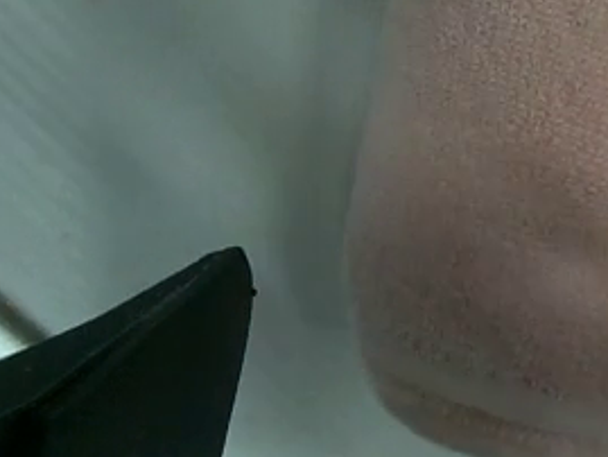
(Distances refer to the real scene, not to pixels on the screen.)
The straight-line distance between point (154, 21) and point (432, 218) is 8.0 cm.
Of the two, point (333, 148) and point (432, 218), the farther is point (333, 148).
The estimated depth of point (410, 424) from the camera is 16.5 cm.
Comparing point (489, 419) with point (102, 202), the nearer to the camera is point (489, 419).
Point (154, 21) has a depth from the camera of 19.1 cm.
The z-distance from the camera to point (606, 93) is 12.9 cm.
